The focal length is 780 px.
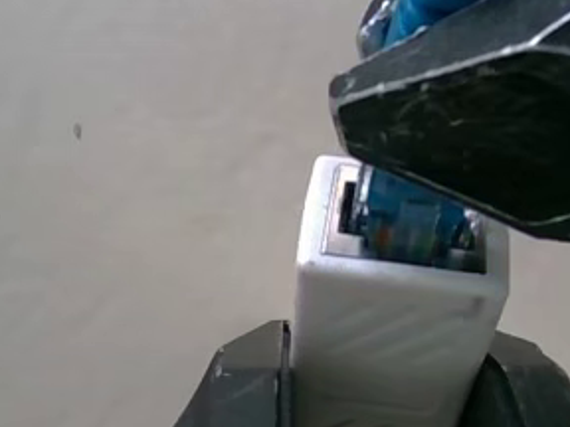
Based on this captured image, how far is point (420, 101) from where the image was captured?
0.06 meters

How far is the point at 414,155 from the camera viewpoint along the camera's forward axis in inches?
2.52

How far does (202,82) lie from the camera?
12.3 cm

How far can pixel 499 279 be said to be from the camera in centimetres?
7.5

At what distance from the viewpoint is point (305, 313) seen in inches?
3.09

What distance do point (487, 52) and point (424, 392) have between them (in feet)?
0.13

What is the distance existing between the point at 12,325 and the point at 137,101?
0.125 feet

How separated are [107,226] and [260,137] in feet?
0.09

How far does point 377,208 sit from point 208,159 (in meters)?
0.05

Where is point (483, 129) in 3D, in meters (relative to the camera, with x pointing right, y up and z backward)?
(0.015, 0.006, -0.060)

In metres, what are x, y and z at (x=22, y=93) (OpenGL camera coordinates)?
(-0.039, 0.017, -0.119)

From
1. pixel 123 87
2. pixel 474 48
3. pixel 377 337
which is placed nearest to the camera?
pixel 474 48

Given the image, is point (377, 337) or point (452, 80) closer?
point (452, 80)

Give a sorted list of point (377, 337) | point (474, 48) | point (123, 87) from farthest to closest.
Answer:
point (123, 87) > point (377, 337) > point (474, 48)

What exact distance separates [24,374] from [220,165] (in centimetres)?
4.1

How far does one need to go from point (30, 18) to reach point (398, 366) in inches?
3.18

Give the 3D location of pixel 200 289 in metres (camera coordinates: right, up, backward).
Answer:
(-0.012, -0.011, -0.109)

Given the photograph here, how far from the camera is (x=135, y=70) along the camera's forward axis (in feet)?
0.40

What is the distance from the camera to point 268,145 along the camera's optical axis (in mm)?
120

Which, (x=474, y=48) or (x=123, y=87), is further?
(x=123, y=87)

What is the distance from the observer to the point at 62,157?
4.54 inches

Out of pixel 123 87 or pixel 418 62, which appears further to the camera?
pixel 123 87

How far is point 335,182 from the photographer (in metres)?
0.08
